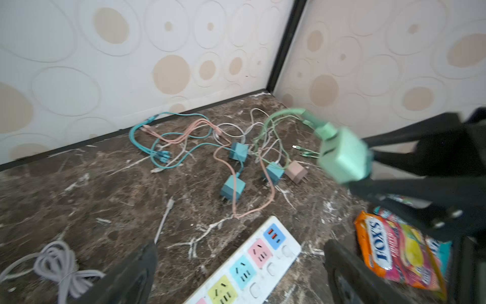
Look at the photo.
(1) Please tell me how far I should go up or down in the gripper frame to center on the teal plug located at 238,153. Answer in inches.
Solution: down by 4 inches
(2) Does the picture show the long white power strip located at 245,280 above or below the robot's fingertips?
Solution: below
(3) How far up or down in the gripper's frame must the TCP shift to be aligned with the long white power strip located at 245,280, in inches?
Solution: down by 8 inches
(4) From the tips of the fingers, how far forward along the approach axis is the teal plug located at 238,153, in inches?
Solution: 13 inches
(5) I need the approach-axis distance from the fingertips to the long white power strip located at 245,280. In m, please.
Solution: 0.10 metres
